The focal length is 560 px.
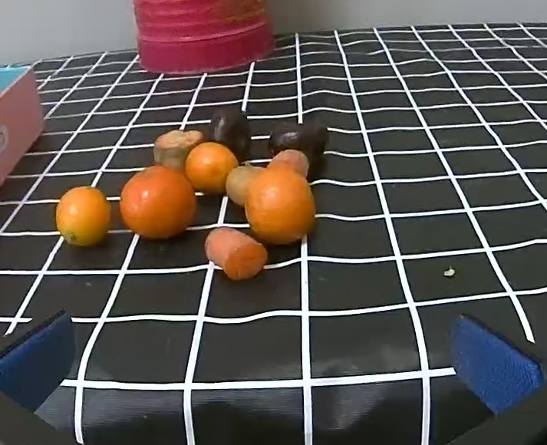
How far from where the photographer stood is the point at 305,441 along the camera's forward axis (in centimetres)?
21.2

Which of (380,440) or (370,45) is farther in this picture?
(370,45)

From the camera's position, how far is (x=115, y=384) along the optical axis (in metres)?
0.217

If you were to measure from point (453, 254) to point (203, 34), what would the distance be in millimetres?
363

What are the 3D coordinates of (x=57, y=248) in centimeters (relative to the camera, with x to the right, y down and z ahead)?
(-12.0, 1.6, 30.5)

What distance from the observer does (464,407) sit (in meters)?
0.208

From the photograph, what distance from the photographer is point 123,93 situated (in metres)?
0.521

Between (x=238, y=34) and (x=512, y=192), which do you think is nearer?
(x=512, y=192)

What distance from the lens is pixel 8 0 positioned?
64.5cm

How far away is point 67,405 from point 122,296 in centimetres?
6.5

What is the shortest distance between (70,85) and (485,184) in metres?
0.429

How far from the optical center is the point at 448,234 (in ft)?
0.939

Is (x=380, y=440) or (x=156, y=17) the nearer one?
(x=380, y=440)

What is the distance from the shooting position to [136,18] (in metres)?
0.558

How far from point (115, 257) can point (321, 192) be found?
4.83 inches

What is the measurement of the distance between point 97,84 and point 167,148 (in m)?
0.247

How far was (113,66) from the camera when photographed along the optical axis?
0.605m

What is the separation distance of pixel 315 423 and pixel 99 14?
0.604 metres

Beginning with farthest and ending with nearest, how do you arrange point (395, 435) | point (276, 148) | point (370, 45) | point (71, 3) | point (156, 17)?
point (71, 3) > point (370, 45) > point (156, 17) > point (276, 148) > point (395, 435)

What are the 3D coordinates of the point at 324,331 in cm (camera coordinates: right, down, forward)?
(2.1, 4.5, 23.3)

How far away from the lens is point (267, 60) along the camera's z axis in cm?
56.6

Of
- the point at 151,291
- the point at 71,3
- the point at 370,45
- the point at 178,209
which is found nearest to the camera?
the point at 151,291

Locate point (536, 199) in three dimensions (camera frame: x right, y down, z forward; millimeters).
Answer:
(151, -11, 306)
